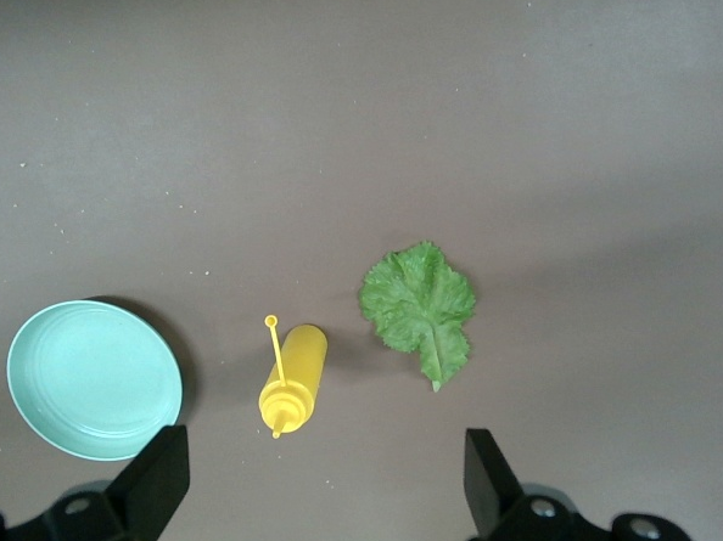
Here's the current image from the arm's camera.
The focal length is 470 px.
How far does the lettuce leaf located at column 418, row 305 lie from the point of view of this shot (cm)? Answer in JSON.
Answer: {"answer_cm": 51.3}
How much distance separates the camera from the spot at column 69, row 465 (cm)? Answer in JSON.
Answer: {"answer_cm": 58.5}
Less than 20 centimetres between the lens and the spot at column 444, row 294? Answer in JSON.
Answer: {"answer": false}
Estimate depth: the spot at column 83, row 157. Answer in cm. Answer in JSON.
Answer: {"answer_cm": 49.6}
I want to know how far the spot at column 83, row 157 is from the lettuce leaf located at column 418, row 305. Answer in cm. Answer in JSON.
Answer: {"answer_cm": 39.1}
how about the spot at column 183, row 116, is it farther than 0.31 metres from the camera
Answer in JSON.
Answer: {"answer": true}
